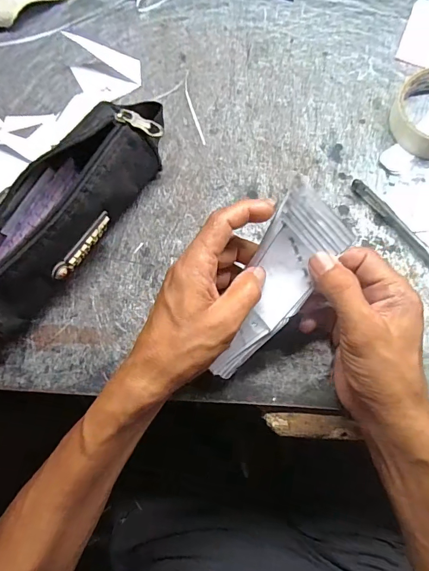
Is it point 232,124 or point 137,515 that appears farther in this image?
point 137,515

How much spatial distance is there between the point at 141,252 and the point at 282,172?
0.155 metres

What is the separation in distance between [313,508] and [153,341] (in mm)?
370

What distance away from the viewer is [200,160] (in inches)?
15.93

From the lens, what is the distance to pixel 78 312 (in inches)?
14.04

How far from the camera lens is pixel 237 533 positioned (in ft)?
1.553

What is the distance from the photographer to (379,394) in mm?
247

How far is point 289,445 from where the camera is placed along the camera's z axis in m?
0.512

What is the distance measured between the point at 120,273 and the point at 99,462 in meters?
0.170

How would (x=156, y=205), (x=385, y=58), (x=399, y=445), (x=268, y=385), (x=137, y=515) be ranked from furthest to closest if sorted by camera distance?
(x=137, y=515) > (x=385, y=58) > (x=156, y=205) > (x=268, y=385) > (x=399, y=445)

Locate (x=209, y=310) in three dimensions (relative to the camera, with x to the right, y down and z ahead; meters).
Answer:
(-0.003, 0.018, 0.259)

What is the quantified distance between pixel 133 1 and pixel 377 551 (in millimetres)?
669

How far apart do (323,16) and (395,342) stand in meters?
0.379

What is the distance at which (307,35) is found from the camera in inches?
17.76

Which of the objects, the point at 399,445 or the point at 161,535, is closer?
the point at 399,445

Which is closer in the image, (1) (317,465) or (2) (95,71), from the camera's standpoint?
(2) (95,71)

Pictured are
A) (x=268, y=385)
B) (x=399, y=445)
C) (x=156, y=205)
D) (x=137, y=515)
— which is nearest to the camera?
(x=399, y=445)

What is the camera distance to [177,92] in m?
0.431

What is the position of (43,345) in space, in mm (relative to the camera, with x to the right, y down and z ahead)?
(-153, 55, 346)

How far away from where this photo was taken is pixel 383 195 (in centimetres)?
38.8

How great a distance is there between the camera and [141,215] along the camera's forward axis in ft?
1.270

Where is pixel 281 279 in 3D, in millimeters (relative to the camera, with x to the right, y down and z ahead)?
(50, -3, 301)

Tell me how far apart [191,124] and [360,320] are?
0.272m
